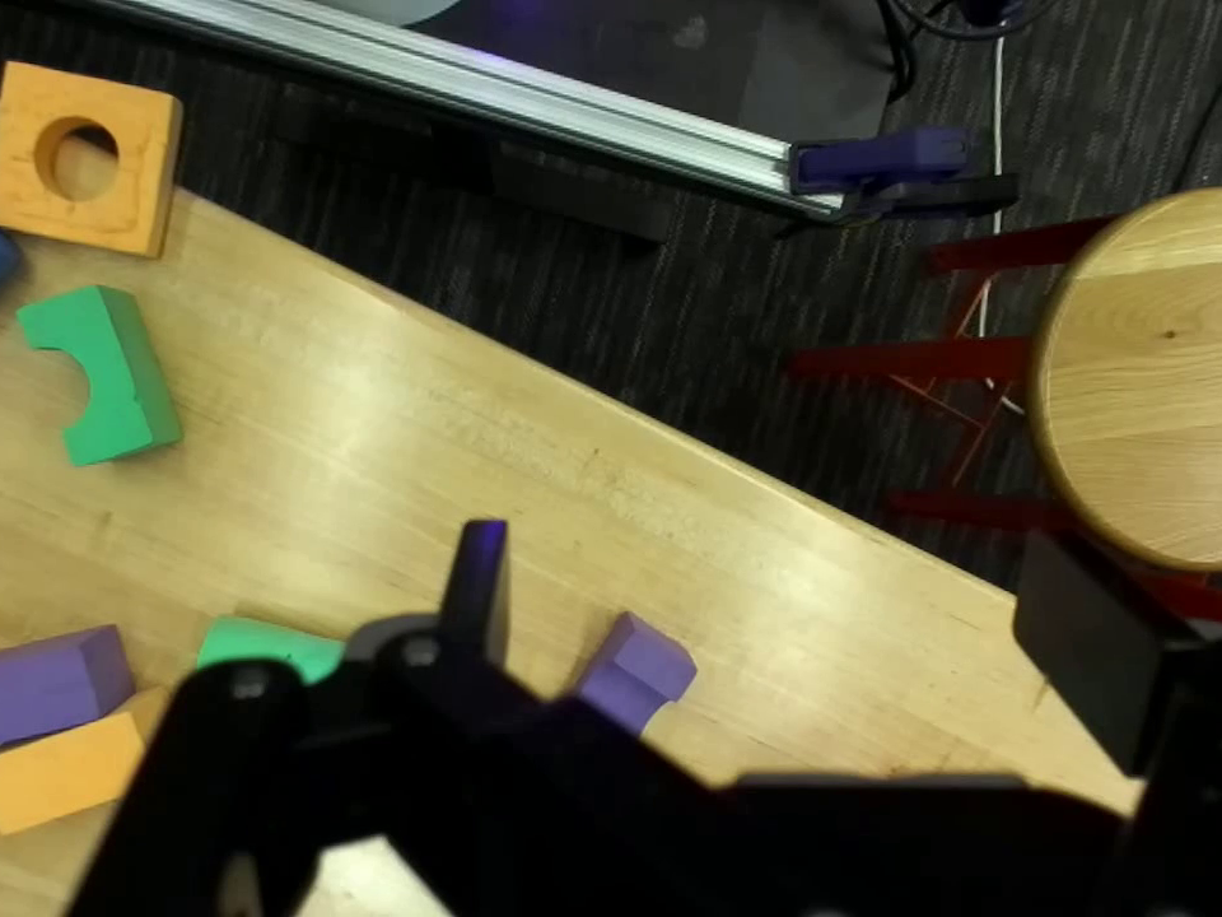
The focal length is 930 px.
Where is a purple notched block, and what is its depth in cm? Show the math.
Location: (634, 670)
Opposite edges: (598, 650), (675, 701)
Size in pixels = √((675 - 598)² + (701 - 650)²) = 92 px
True size ≈ 4.4 cm
Distance = focal length · true size / size in pixels = 930 · 4.4 / 92 = 44.5 cm
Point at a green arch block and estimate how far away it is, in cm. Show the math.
Location: (116, 376)
Opposite edges: (69, 291), (129, 455)
Size in pixels = √((129 - 69)² + (455 - 291)²) = 175 px
True size ≈ 7.7 cm
Distance = focal length · true size / size in pixels = 930 · 7.7 / 175 = 40.9 cm
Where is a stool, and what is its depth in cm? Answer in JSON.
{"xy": [1217, 381], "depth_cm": 81.3}
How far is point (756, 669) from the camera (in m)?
0.485
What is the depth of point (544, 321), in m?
1.492
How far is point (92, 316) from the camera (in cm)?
41.7
